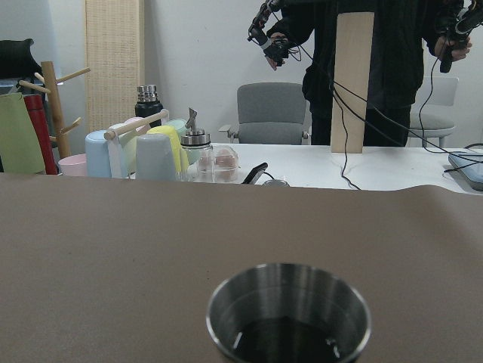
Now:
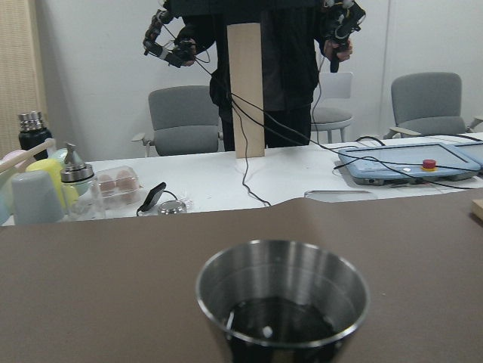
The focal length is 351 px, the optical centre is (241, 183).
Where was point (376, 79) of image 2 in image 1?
out of view
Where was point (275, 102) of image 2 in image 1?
[374, 99]
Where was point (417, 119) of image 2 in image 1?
out of view
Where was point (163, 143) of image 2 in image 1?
[247, 136]
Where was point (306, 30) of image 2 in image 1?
[415, 25]
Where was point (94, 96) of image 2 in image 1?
[187, 86]
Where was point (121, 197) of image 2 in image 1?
[221, 173]
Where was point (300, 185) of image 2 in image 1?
[406, 183]
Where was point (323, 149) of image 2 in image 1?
[427, 152]
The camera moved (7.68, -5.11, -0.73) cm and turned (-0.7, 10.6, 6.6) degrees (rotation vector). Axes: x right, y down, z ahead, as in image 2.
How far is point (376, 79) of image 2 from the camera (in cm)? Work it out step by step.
Same point in image 1: out of view, so can't triangulate
Estimated depth ≈ 231.7 cm
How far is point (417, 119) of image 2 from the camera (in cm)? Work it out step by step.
Same point in image 1: out of view, so can't triangulate
Estimated depth ≈ 194.7 cm
